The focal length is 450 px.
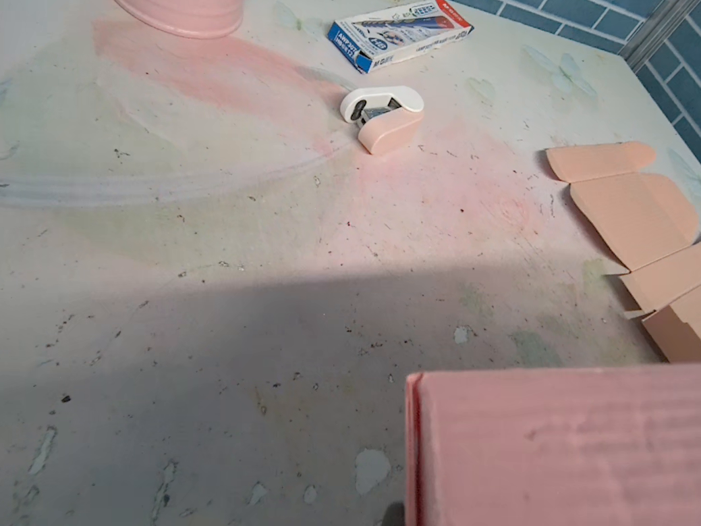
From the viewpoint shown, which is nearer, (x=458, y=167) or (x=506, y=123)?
(x=458, y=167)

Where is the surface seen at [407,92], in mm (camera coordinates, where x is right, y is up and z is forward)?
(49, 129, 367)

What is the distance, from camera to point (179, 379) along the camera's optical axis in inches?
8.97

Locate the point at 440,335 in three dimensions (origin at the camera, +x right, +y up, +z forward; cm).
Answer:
(6.0, -4.4, 28.8)

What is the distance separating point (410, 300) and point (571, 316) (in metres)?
0.143

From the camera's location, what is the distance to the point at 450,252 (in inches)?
12.96

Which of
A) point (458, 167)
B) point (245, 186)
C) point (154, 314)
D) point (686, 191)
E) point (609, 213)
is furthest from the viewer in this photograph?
point (686, 191)

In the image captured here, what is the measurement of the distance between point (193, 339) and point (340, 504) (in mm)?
103

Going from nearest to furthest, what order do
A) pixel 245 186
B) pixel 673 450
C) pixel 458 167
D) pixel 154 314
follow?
pixel 673 450 → pixel 154 314 → pixel 245 186 → pixel 458 167

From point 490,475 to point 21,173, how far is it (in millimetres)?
272

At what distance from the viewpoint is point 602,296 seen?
1.198ft

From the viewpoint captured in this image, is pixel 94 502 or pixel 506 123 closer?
pixel 94 502

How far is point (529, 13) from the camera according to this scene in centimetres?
64.5

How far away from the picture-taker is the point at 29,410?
0.205 m

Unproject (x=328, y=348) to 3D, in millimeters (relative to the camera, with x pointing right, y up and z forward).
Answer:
(-10, -45, 259)

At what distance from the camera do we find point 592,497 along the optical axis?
2.53 inches

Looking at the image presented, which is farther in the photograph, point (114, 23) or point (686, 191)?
point (686, 191)

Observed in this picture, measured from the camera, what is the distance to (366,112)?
1.137ft

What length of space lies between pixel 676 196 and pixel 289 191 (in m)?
0.469

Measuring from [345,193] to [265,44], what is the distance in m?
0.144

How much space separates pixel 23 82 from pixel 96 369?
6.61 inches

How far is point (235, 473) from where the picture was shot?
0.214 meters

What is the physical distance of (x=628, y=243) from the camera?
0.417m
